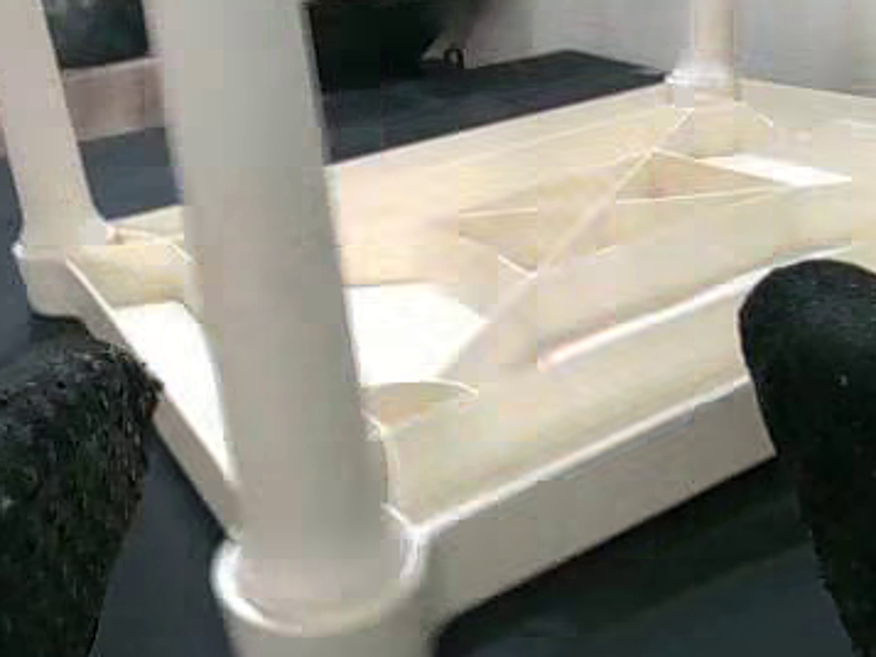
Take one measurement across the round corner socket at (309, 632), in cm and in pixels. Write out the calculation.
Actual span ≈ 5.1 cm
Edges: (229, 636), (432, 627)
Span in the image = √((432 − 229)² + (636 − 627)²) = 203 px
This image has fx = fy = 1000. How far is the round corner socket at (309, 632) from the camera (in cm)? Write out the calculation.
Depth = focal length × actual span / span in the image = 1000 × 5.1 / 203 = 25.1 cm
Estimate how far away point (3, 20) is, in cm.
49.9
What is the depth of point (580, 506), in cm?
27.9
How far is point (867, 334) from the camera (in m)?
0.080
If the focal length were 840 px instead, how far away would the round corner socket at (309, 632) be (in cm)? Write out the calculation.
Depth = focal length × actual span / span in the image = 840 × 5.1 / 203 = 21.1 cm
